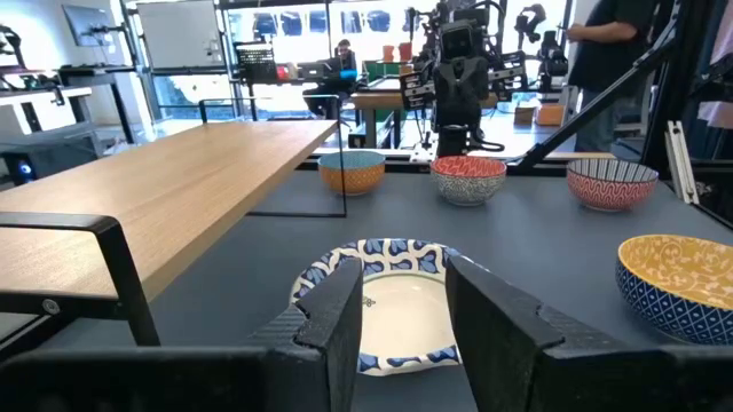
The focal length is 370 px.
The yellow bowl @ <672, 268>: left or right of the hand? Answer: Right.
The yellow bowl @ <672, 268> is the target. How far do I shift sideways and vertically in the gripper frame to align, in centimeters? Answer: 29.4 cm to the right, then 12.6 cm down.
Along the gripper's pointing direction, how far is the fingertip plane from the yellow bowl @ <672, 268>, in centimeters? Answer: 23.2 cm.
